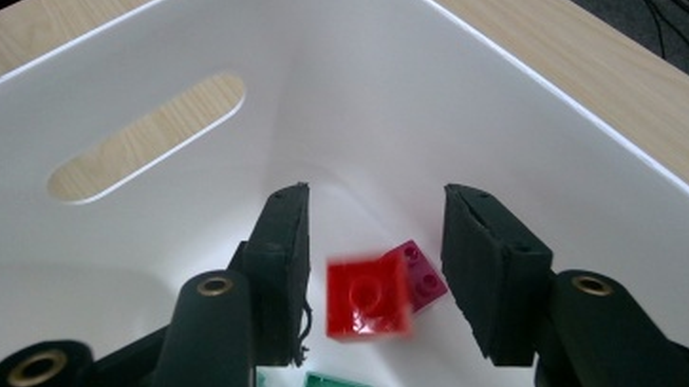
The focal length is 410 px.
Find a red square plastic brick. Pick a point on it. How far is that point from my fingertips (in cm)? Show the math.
Where the fingertips would meet: pixel (373, 213), depth ≈ 11.2 cm
Red square plastic brick: pixel (426, 285), depth ≈ 19.8 cm
Ahead = object depth − fingertip depth = 19.8 − 11.2 = 8.6 cm
Right of the fingertips ≈ 3.2 cm
Down from the fingertips ≈ 4.0 cm
Distance = √(ahead² + right² + down²) = √(8.6² + 3.2² + 4.0²) = 10.0 cm
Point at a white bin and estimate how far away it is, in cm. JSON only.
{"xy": [390, 109], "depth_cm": 17.2}
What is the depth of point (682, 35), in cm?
116.1
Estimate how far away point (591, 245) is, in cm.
12.7
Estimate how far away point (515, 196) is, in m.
0.144
